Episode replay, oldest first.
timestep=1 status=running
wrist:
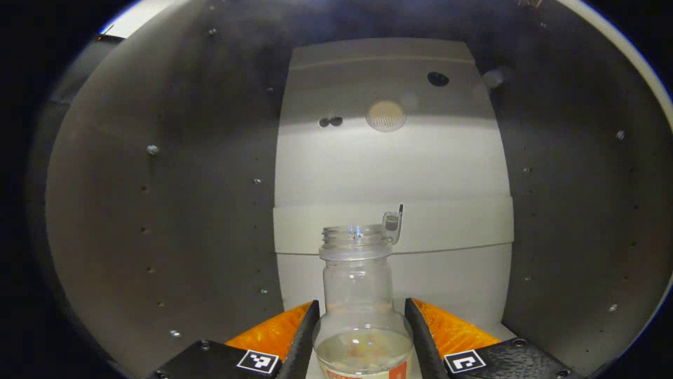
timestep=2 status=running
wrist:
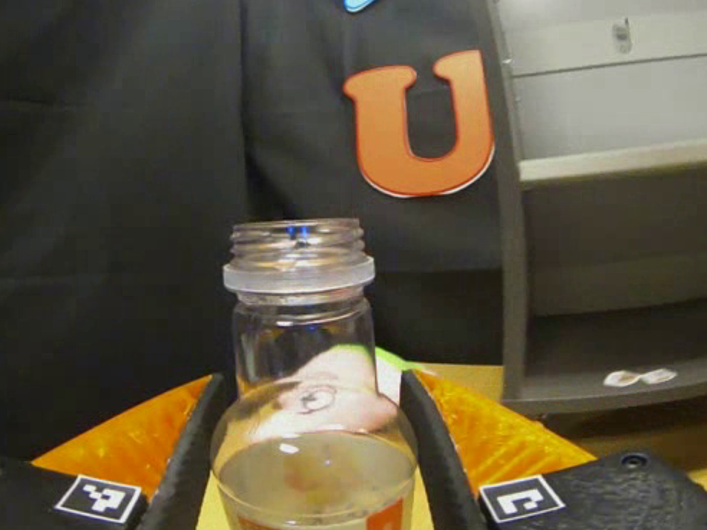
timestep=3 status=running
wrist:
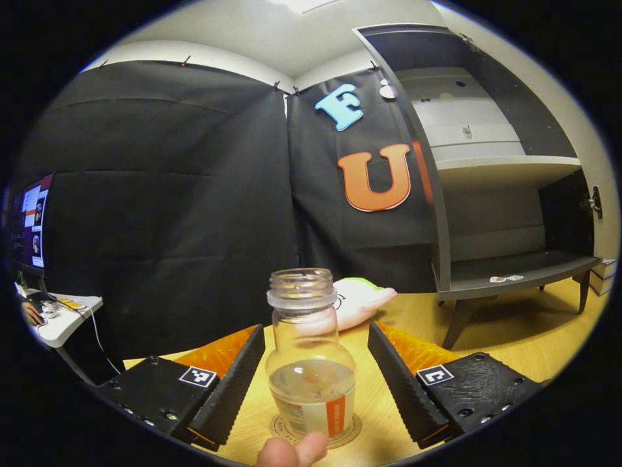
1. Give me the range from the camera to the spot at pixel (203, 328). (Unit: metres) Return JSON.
{"answer_m": 0.652}
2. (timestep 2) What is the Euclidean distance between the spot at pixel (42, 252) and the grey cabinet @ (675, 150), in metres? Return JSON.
{"answer_m": 0.880}
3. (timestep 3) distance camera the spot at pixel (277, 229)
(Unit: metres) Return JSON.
{"answer_m": 0.849}
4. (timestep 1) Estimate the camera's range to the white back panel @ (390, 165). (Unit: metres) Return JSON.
{"answer_m": 0.280}
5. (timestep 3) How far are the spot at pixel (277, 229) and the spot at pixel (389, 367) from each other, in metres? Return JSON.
{"answer_m": 0.789}
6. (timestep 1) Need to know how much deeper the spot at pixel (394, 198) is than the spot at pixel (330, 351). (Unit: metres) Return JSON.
{"answer_m": 0.181}
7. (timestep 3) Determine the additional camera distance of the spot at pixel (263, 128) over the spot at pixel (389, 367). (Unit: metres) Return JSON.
{"answer_m": 0.787}
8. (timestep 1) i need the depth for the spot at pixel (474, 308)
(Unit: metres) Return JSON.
{"answer_m": 0.215}
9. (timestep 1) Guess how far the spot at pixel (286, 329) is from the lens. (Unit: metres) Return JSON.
{"answer_m": 0.098}
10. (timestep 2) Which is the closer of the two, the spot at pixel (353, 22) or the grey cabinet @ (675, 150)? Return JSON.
{"answer": "grey cabinet @ (675, 150)"}
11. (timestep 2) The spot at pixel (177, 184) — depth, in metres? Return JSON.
{"answer_m": 0.821}
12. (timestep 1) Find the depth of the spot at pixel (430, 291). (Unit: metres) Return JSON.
{"answer_m": 0.236}
